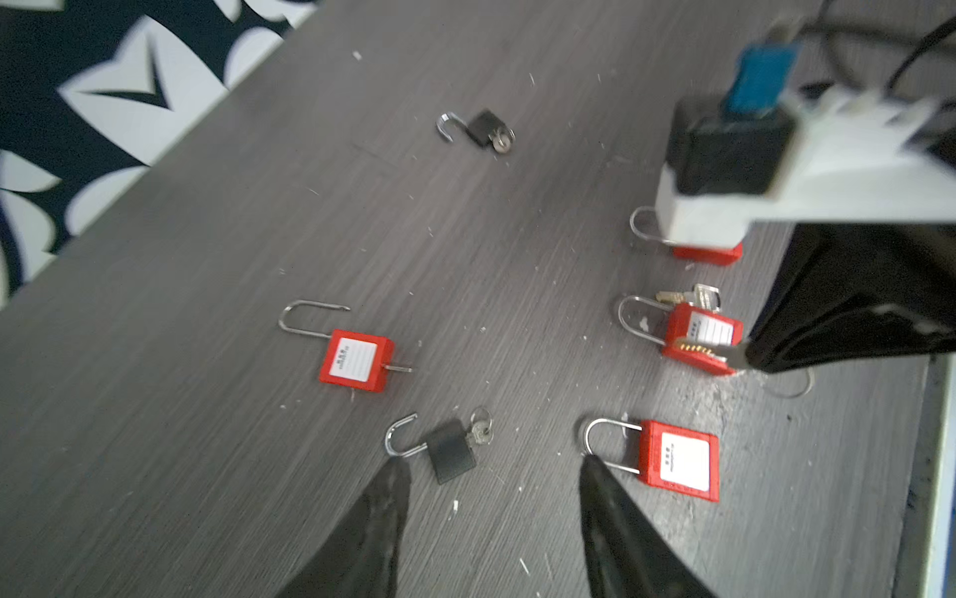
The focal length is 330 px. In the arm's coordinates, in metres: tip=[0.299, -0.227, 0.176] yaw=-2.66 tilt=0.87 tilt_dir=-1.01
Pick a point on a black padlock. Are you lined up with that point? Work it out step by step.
Black padlock: at (450, 451)
Where the gripper would land if lowered straight down: (507, 453)
Error right in the image ≈ -0.041 m
Error up in the image ≈ 0.002 m
Image right, in the arm's axes = (cos(yaw), sin(yaw)) = (cos(-2.66), sin(-2.66)) = (-0.886, -0.463)
Image up, in the arm's axes = (-sin(yaw), cos(yaw)) = (0.463, -0.886)
Move = error right · image right + error up · image up = -0.041 · (-0.886, -0.463) + 0.002 · (0.463, -0.886) = (0.037, 0.017) m
New position = tip + move = (0.299, -0.227) + (0.037, 0.017) = (0.336, -0.210) m
Distance to move = √(0.037² + 0.017²) = 0.041 m
Lined up (within 0.02 m)? 0.041 ≥ 0.02, so no
